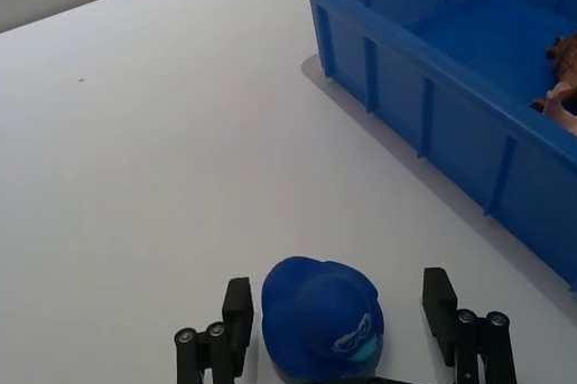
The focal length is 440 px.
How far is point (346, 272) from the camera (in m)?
0.17
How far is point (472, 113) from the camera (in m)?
0.18
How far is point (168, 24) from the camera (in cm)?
37.8
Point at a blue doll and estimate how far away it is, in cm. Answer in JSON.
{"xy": [323, 318], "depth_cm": 14.2}
